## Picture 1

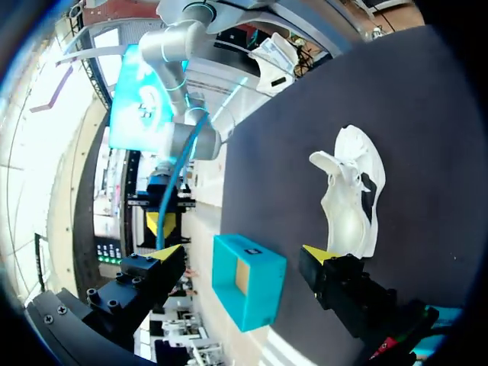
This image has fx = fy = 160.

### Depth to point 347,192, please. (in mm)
258 millimeters

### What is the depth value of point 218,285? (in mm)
734 millimeters

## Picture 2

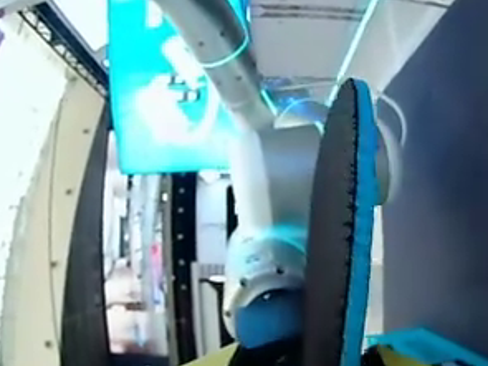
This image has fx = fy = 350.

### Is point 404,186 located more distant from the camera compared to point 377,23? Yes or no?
no

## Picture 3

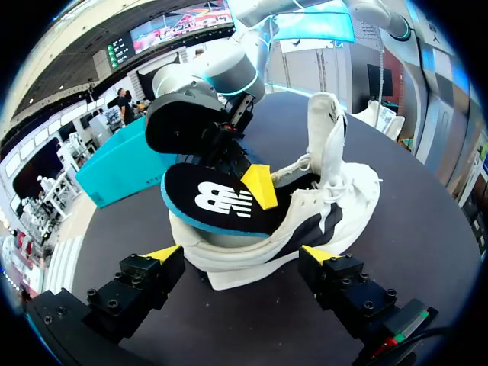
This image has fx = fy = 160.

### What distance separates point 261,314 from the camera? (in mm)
139 millimeters

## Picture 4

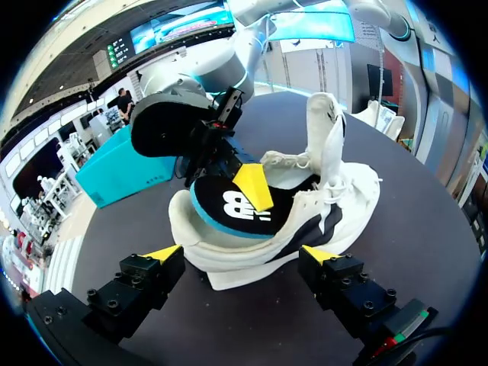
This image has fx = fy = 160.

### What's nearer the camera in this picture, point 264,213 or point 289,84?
point 264,213

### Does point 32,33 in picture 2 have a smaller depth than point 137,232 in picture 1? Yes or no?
yes

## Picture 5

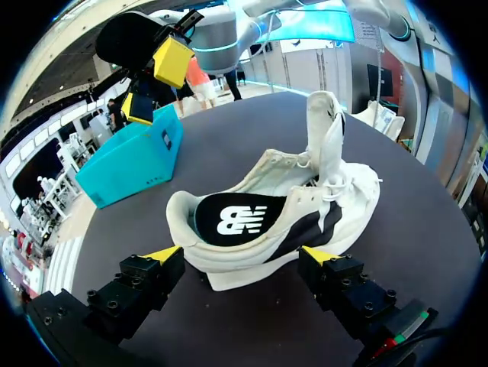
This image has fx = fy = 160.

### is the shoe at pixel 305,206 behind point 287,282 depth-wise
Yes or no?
no

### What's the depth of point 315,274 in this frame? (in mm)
76 millimeters

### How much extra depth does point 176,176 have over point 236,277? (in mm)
223 millimeters

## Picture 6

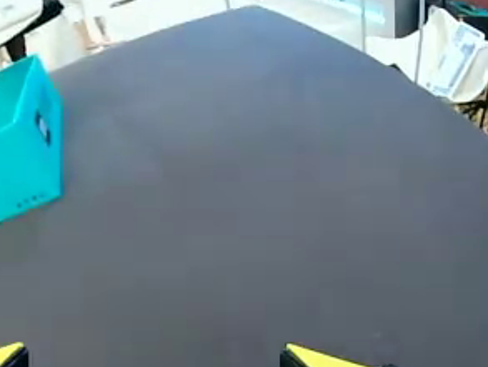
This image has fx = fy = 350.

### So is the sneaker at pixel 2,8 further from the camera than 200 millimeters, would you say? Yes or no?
yes

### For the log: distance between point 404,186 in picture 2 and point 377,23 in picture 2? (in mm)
3069 millimeters

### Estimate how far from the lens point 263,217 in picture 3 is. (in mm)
129 millimeters

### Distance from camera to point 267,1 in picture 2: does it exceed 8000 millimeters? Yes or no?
no

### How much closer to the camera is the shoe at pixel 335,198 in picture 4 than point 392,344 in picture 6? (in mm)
131 millimeters

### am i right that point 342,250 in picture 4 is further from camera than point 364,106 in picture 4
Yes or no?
no

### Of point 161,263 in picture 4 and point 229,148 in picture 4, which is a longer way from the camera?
point 229,148 in picture 4

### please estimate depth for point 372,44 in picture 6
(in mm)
1516 millimeters

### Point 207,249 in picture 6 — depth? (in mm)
370 millimeters

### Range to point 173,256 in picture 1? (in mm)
89 millimeters

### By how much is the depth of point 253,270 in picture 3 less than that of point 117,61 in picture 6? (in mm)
687 millimeters

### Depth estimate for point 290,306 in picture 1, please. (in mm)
409 millimeters

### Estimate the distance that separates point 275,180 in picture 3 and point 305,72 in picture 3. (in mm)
4542 millimeters

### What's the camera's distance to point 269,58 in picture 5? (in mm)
4230 millimeters

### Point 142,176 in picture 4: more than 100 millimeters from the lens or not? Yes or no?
yes

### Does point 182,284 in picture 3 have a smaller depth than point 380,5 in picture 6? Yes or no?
yes

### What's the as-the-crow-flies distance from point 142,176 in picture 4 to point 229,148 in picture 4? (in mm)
310 millimeters

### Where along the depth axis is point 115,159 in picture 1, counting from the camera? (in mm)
4894 millimeters

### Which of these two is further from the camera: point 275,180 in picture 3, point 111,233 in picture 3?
point 111,233 in picture 3

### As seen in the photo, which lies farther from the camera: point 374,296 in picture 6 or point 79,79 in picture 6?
point 79,79 in picture 6

